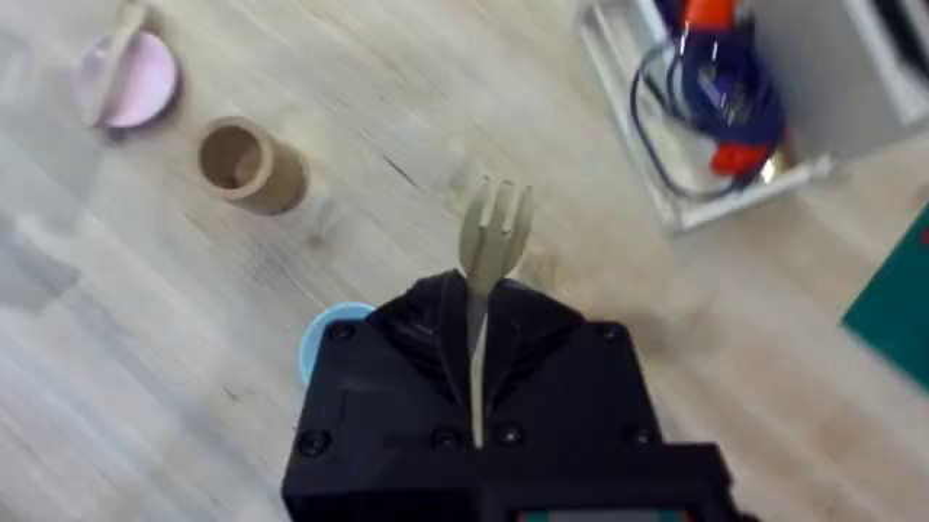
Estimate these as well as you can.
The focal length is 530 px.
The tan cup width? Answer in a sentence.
It measures about 51 mm.
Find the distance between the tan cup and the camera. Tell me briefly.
Close to 392 mm.
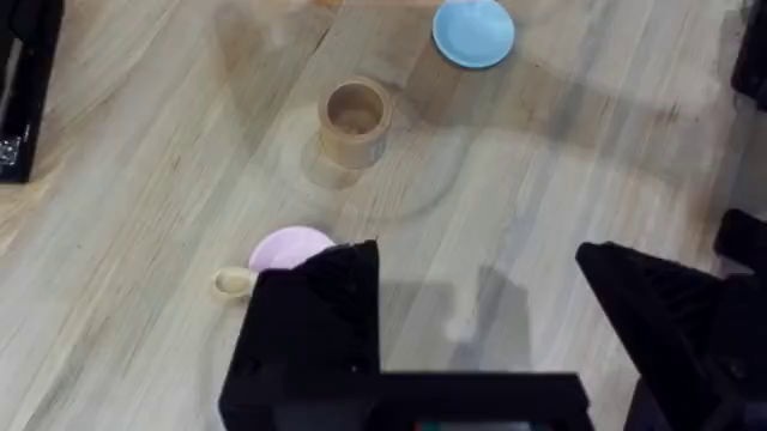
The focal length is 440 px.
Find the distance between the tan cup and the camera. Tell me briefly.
Close to 368 mm.
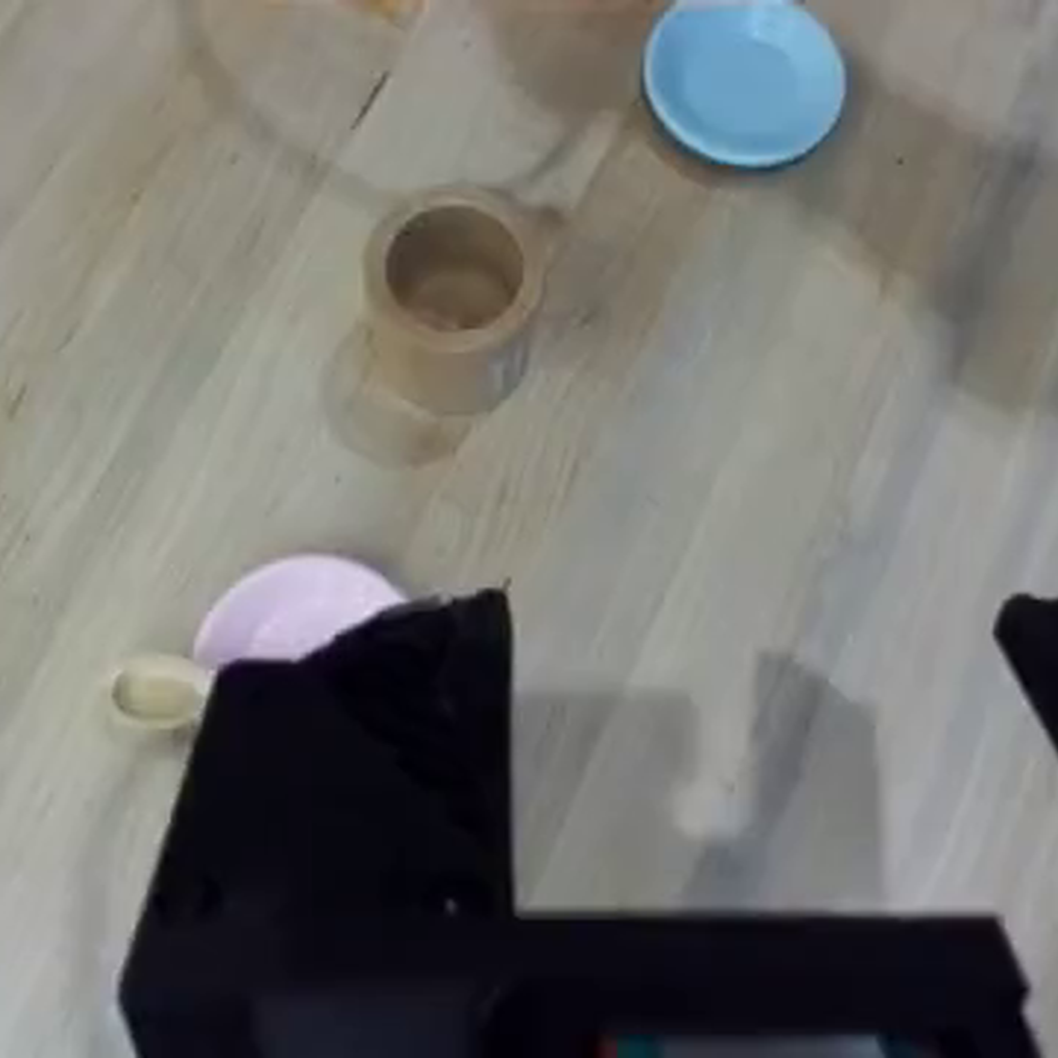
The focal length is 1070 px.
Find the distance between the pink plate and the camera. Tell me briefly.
Close to 362 mm.
